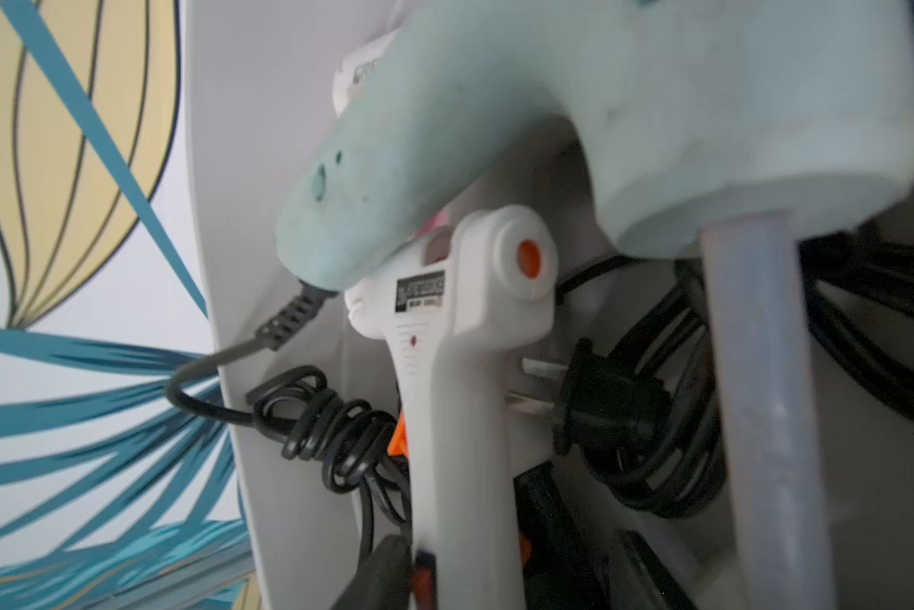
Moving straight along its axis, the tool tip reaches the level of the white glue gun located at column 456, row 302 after 20 millimetres.
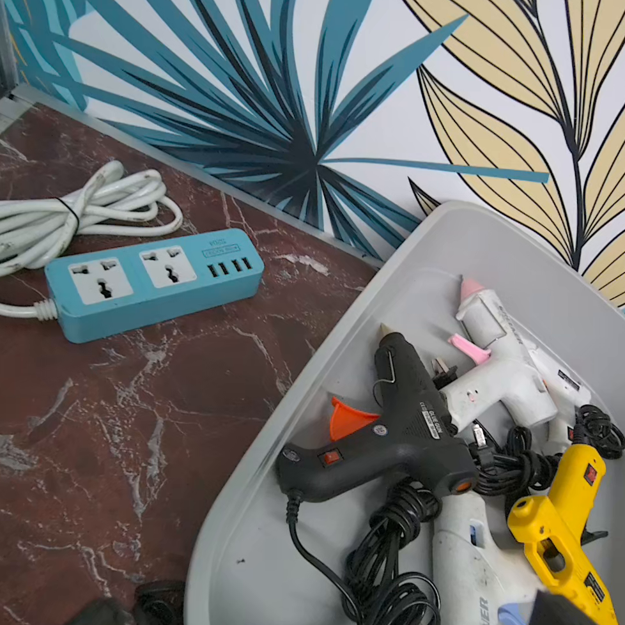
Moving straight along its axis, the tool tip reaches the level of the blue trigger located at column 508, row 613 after 142 millimetres.
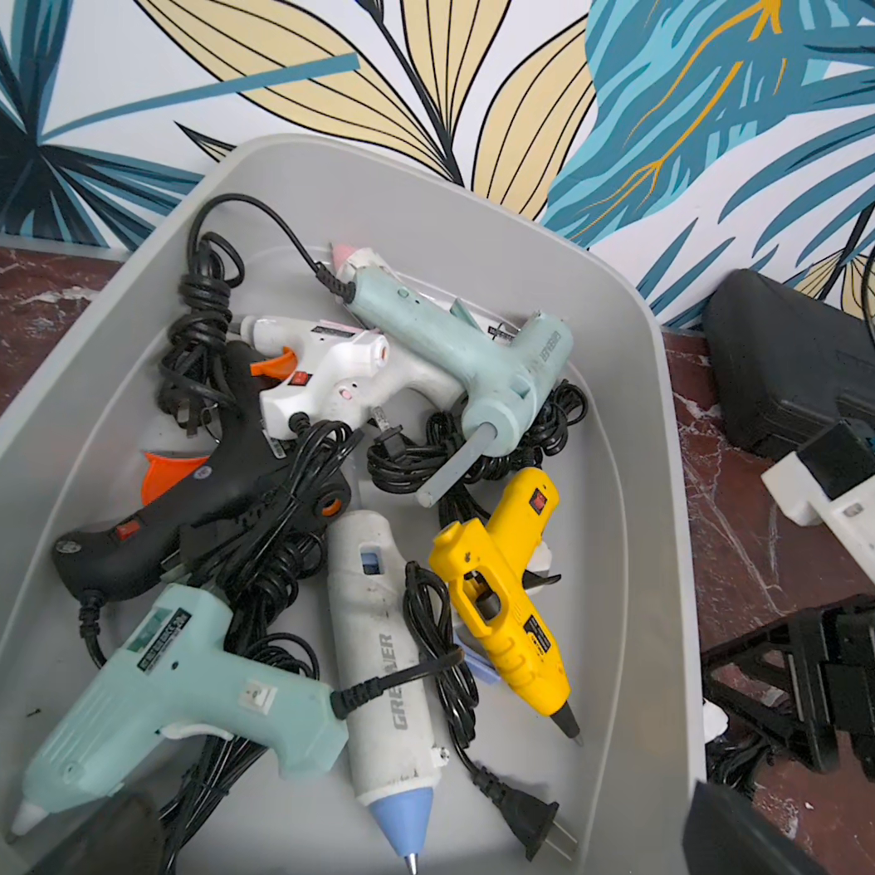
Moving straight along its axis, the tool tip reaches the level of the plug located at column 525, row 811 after 125 millimetres.
